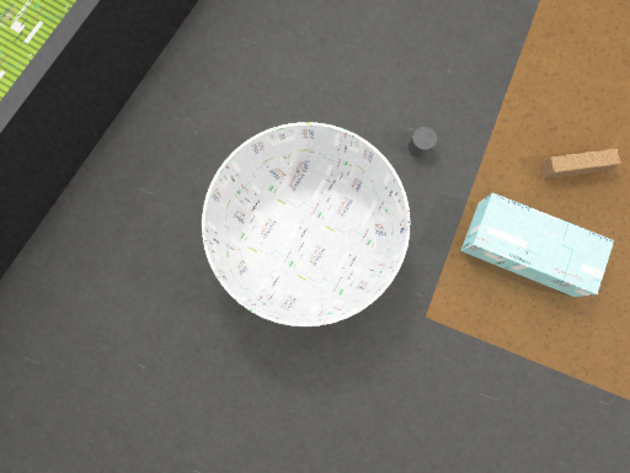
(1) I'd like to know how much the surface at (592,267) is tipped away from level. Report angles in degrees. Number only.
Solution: 0
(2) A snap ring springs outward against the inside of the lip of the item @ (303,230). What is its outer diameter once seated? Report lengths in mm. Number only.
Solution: 197
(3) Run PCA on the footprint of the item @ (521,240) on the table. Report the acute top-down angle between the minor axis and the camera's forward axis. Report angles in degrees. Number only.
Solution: 23
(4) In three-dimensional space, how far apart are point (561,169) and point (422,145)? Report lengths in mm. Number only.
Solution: 161
